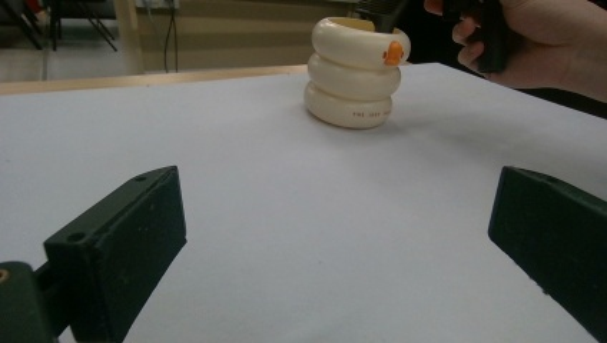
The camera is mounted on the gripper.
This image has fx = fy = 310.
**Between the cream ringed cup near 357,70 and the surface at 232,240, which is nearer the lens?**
surface at 232,240

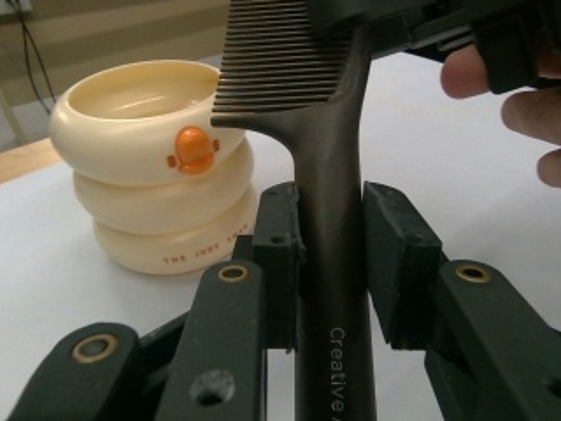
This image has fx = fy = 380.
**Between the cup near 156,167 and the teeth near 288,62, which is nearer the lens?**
teeth

